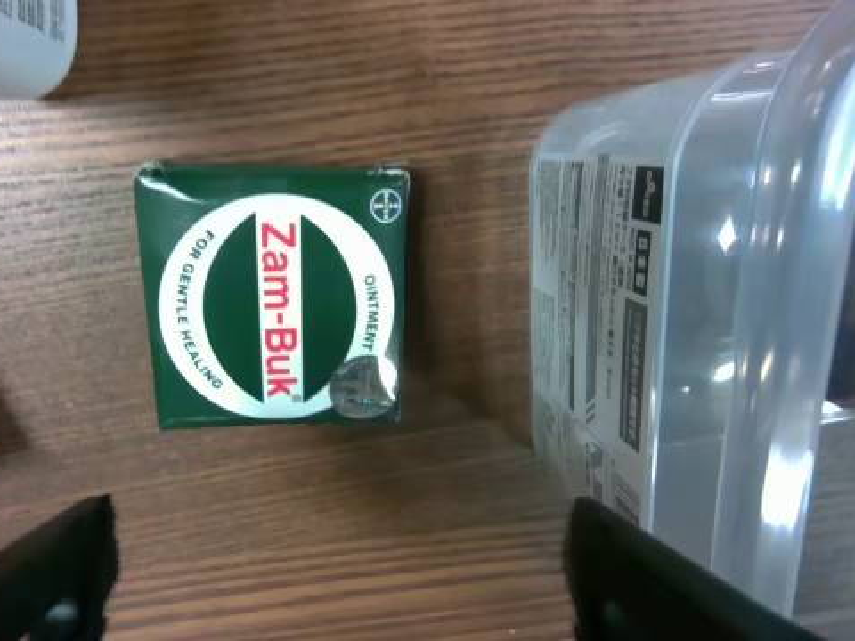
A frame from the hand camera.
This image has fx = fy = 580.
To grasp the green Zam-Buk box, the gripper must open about 2.3 inches.
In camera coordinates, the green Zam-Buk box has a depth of 5.1 inches.
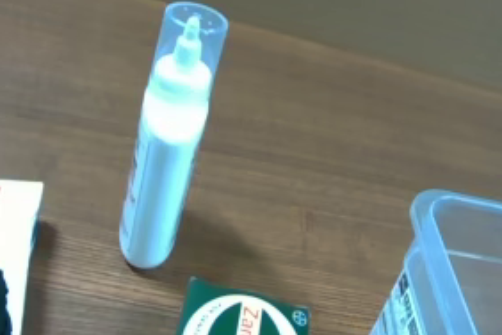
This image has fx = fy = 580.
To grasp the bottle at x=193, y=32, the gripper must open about 1.1 inches.
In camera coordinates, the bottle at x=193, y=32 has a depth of 10.1 inches.
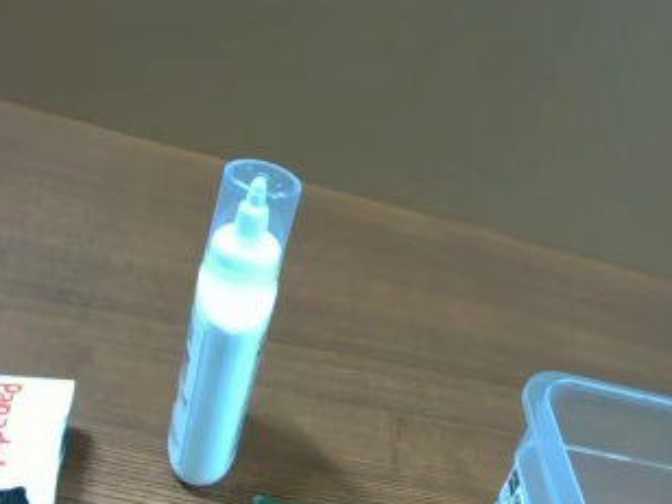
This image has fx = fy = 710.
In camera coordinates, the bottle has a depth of 10.1 inches.
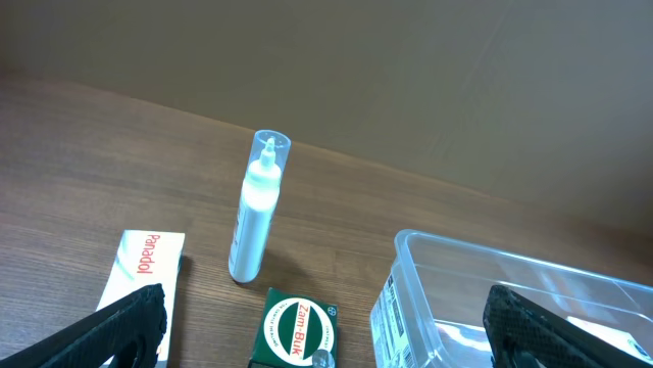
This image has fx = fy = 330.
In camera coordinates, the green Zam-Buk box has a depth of 10.0 inches.
